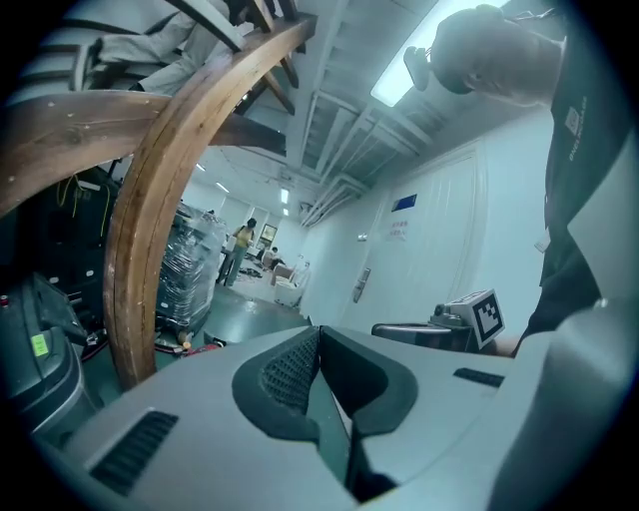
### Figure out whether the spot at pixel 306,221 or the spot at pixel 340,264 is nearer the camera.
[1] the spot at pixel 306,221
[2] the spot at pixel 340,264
[2] the spot at pixel 340,264

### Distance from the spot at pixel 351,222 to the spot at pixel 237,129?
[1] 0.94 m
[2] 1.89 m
[2] 1.89 m

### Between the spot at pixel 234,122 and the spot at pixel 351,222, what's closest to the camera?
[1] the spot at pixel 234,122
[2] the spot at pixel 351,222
[1] the spot at pixel 234,122

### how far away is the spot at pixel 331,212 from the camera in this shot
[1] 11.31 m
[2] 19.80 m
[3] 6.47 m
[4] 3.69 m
[4] 3.69 m

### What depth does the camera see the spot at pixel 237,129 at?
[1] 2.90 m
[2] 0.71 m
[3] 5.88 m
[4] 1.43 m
[2] 0.71 m

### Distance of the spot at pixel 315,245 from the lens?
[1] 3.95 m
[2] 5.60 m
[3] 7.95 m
[1] 3.95 m

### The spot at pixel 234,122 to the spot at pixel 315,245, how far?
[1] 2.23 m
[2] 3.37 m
[2] 3.37 m

